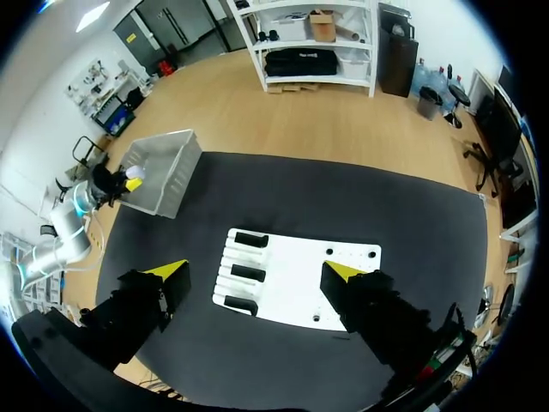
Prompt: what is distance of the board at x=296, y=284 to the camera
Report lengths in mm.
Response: Approximately 289 mm.

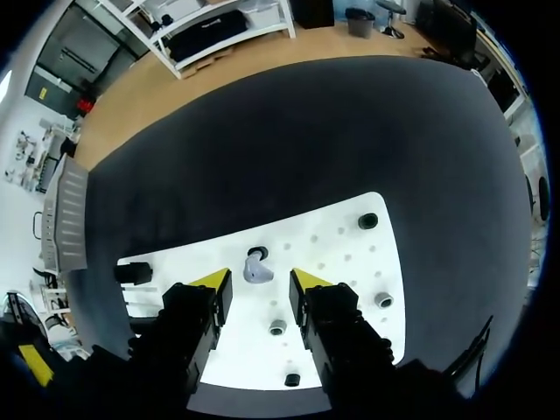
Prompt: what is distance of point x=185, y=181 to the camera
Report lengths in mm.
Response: Approximately 173 mm.

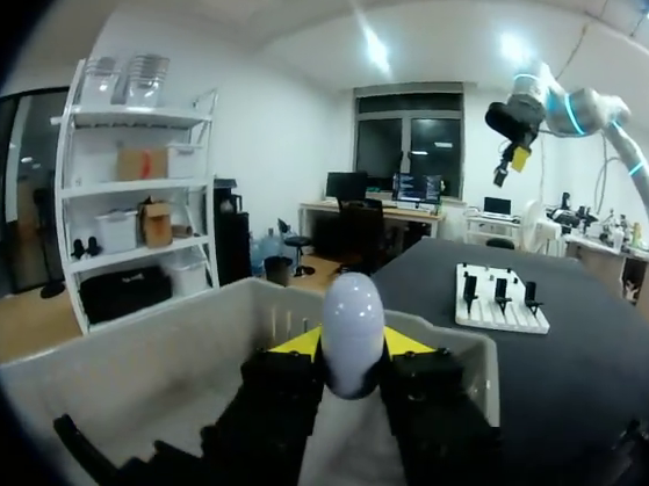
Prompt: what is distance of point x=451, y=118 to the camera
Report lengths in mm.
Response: Approximately 2655 mm.

